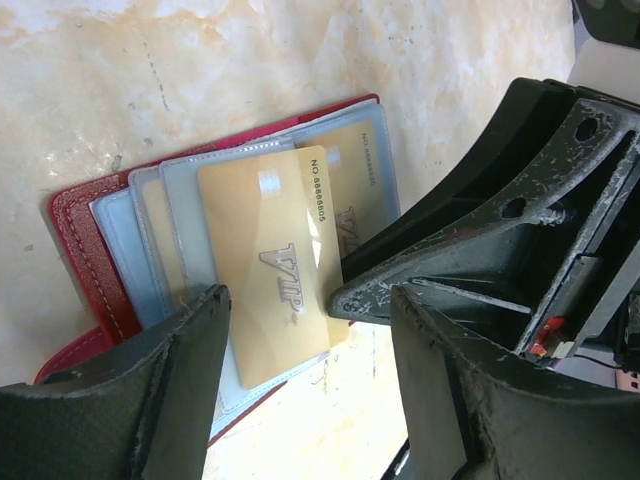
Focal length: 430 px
Q1. Answer this for the image: point (331, 100) closer to the camera than point (107, 168)?
A1. no

Q2. which is deeper point (314, 389) or point (446, 308)
A2. Point (314, 389), by depth.

Q3. How far is point (156, 284) from me, looking through this camera? Round it.
A3. I'd say 0.14 metres.

